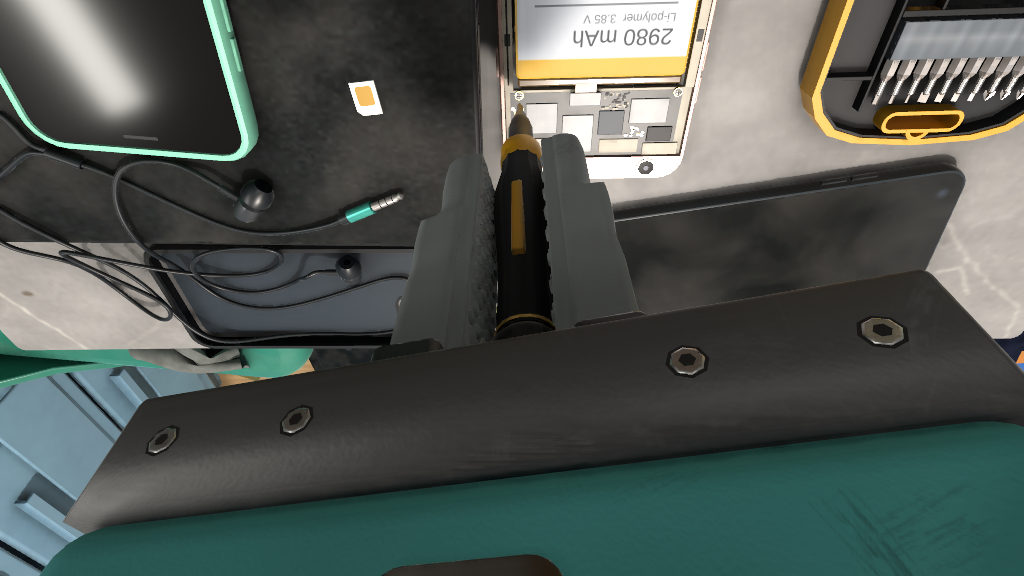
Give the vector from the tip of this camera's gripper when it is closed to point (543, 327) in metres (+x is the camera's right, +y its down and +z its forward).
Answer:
(0.004, 0.041, -0.049)

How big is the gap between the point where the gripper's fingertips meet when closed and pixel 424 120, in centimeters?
6.0

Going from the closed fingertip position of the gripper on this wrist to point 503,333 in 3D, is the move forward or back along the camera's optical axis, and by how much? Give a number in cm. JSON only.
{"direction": "back", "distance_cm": 4.9}

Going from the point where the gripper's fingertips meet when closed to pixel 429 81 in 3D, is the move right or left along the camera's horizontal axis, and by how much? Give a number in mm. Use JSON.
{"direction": "left", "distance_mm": 31}

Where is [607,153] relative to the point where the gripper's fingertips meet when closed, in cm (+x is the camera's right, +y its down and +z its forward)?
(3.8, -2.4, 6.5)

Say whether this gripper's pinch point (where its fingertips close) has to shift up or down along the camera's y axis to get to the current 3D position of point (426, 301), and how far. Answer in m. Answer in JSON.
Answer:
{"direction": "down", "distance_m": 0.035}

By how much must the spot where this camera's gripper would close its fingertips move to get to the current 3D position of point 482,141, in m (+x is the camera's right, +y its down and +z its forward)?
(-0.014, -0.028, 0.062)

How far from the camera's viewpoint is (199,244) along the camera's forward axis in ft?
0.807

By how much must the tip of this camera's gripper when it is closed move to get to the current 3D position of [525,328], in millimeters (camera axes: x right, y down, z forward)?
(0, 41, -50)

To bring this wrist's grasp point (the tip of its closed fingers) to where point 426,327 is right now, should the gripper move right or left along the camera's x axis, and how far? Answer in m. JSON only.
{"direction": "left", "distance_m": 0.018}

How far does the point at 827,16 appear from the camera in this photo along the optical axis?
18.0 cm

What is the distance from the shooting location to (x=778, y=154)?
22.0 centimetres

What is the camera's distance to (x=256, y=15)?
0.166m

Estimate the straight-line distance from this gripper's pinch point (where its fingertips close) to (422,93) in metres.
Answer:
0.060

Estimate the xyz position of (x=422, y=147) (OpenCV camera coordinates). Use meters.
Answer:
(-0.034, -0.054, 0.196)

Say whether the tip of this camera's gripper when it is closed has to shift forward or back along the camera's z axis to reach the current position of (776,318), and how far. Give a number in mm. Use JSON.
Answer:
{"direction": "back", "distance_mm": 88}

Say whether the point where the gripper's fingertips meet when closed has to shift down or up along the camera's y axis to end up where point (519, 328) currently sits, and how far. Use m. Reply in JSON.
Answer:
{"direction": "down", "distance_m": 0.041}
